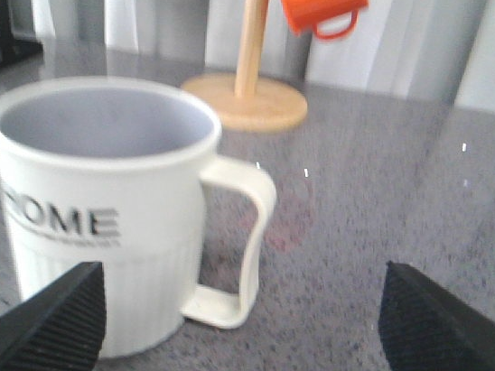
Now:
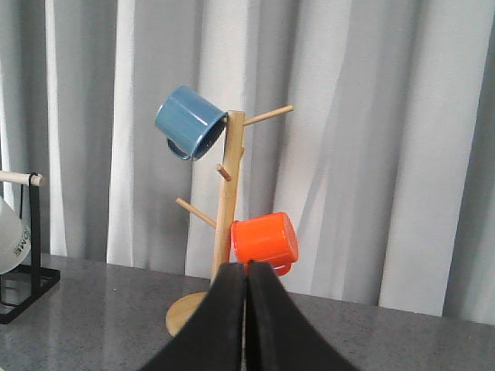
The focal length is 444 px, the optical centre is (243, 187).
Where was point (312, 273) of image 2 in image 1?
[371, 62]
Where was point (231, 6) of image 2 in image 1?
out of view
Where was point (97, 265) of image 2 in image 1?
[92, 45]
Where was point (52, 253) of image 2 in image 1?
[38, 35]
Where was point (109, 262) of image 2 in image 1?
[109, 46]
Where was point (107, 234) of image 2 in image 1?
[104, 10]
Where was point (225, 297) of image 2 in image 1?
on the gripper
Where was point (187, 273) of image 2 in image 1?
[207, 64]
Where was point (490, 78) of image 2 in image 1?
out of view
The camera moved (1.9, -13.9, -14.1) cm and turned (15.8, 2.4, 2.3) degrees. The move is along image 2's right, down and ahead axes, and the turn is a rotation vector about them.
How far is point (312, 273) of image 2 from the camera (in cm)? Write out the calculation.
Same point in image 1: (371, 62)
Lens distortion: small
With the camera's turn undone = (371, 62) rotated by (-15.8, -2.4, -2.3) degrees = (344, 184)
Shift in y = 184 - 273 = -89 px
Pixels from centre = 184 - 187 = -3 px
Depth = (focal length * move down - pixels from centre * move ahead) / shift = (444 * (-13.9) - (-3) * (-14.1)) / (-89) = (-6171.6 - 42.3) / (-89) = -6213.9 / (-89) = 69.8 cm
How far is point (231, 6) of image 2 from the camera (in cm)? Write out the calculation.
Same point in image 1: out of view, so can't triangulate
Depth: about 63.6 cm
